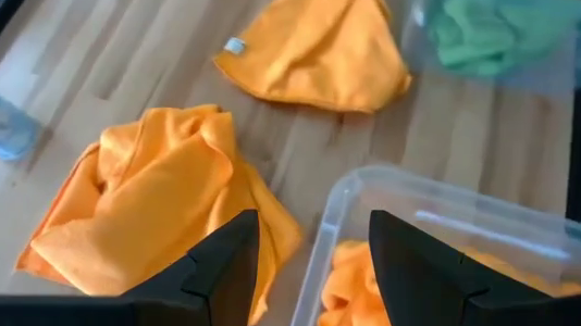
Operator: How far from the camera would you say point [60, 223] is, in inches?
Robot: 13.5 in
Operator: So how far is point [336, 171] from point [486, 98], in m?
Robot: 0.209 m
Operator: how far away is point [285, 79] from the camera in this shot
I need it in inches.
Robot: 16.6 in
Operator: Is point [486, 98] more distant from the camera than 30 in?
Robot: nope
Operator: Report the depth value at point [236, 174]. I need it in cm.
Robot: 37.0 cm
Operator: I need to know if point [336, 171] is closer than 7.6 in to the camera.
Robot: nope
